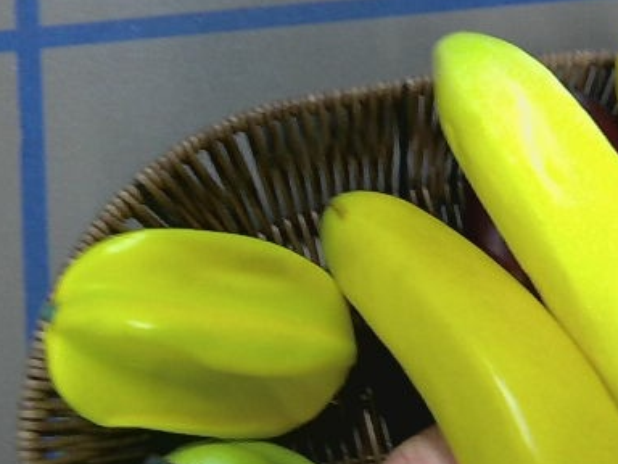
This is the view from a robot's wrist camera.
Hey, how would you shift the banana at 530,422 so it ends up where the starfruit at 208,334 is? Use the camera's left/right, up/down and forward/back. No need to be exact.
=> 78 millimeters left, then 15 millimeters up, then 38 millimeters forward
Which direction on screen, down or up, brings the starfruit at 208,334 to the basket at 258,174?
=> up
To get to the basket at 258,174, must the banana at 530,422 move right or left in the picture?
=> left
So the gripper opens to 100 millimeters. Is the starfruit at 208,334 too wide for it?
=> no
